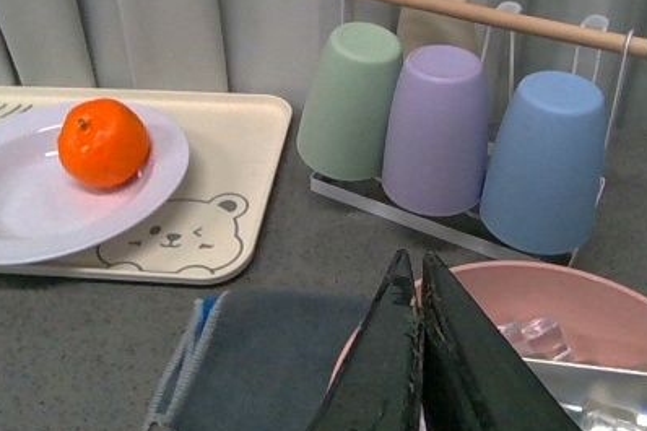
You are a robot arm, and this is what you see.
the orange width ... 7.6 cm
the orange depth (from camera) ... 53.8 cm
